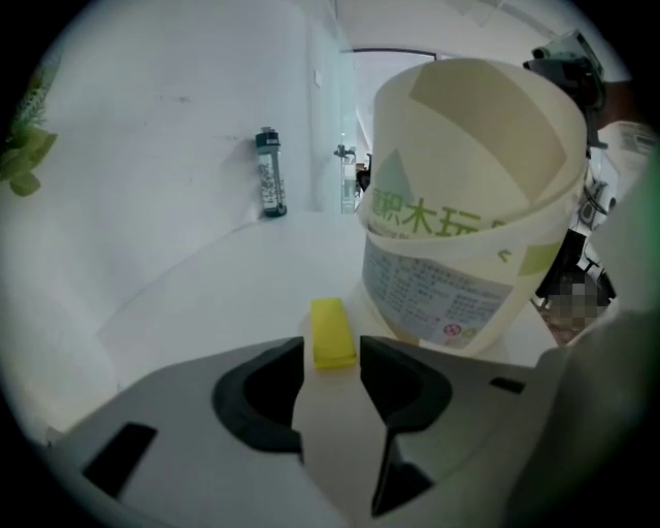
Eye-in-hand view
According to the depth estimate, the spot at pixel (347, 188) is 40 inches from the camera.
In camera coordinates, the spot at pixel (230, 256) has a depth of 10 inches.
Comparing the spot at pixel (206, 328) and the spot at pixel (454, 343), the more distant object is the spot at pixel (206, 328).
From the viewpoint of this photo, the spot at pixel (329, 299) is 6 inches away.
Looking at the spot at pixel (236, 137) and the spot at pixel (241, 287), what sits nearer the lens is the spot at pixel (241, 287).
